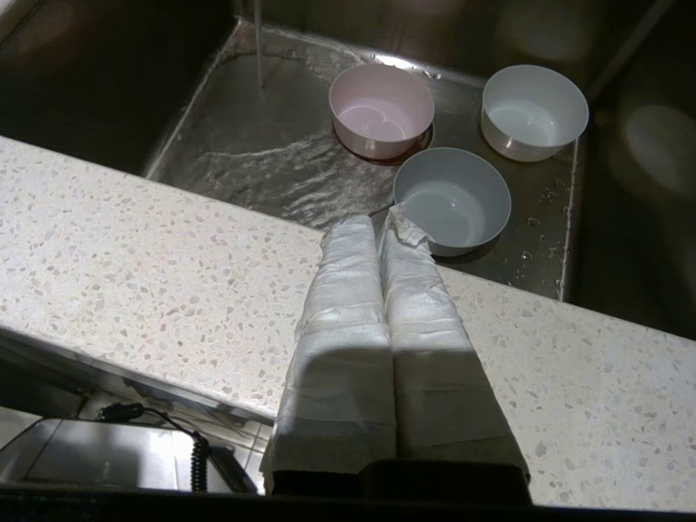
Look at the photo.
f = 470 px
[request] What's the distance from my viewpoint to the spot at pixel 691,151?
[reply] around 36.5 centimeters
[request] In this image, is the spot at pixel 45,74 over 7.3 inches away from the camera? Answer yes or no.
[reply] yes
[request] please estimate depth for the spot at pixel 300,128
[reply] around 55.2 centimeters
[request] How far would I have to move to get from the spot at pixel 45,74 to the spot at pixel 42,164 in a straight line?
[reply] around 14.9 centimeters
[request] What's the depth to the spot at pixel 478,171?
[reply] around 50.2 centimeters
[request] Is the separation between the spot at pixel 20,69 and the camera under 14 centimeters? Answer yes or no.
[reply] no
